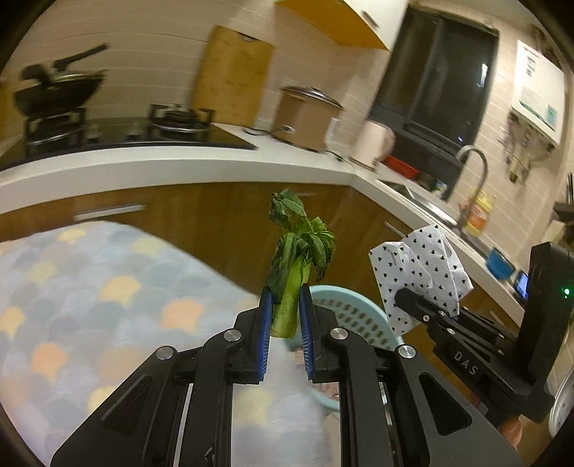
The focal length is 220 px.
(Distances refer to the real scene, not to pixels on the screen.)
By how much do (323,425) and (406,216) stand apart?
635 mm

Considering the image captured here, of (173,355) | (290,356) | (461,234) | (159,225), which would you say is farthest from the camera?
(461,234)

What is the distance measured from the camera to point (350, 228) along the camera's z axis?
2.662 feet

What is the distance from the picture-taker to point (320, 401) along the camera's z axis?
0.241 m

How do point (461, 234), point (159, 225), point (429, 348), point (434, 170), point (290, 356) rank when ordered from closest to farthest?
point (290, 356) < point (159, 225) < point (429, 348) < point (461, 234) < point (434, 170)

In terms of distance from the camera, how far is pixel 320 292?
0.441 m

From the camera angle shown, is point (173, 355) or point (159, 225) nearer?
point (173, 355)

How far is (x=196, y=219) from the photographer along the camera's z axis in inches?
18.25

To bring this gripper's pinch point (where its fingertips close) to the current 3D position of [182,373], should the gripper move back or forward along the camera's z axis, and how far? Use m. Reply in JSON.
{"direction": "back", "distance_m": 0.071}

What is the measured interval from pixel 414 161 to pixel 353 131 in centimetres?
41.8

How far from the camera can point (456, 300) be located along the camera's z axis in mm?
134

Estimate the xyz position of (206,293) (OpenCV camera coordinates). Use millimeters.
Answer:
(-107, 74, 275)

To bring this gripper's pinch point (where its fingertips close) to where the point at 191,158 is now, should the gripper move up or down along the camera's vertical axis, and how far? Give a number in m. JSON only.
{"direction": "up", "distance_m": 0.179}

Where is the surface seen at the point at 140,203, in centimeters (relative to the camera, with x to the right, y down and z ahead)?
(-27.5, -6.4, 34.5)

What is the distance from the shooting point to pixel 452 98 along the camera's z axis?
82.9 cm

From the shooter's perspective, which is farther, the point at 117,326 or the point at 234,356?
the point at 117,326

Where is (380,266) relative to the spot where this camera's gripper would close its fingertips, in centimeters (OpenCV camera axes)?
(8.5, -0.9, 5.6)

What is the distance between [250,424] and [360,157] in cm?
107.8

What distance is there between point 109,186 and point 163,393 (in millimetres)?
370

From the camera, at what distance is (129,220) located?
34.3 centimetres

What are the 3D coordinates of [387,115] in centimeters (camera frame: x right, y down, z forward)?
(64.3, -78.7, 115.3)

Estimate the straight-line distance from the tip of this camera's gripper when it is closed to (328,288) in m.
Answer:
0.338

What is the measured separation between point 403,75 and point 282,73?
2.821 feet

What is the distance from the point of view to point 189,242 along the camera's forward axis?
1.604 feet

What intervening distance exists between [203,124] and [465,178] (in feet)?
4.058

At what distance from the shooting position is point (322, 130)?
77.9 cm

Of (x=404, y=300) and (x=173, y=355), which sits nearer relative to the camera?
(x=173, y=355)
